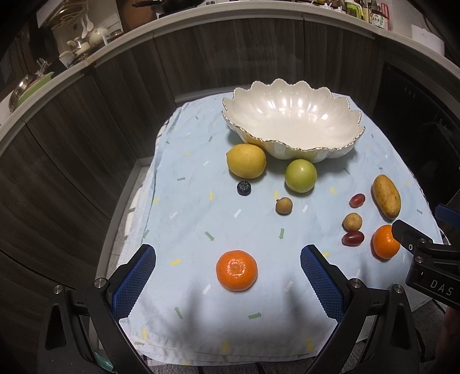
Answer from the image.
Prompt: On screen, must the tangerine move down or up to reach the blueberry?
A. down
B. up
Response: B.

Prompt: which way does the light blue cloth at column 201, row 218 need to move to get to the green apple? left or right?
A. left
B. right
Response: B.

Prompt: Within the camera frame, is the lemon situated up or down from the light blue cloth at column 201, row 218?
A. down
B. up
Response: B.

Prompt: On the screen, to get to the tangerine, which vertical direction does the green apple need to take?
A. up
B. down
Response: B.

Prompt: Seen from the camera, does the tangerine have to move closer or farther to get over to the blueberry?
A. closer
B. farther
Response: B.

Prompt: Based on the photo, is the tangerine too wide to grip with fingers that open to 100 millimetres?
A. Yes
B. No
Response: B.

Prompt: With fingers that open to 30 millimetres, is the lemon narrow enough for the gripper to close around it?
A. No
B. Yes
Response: A.

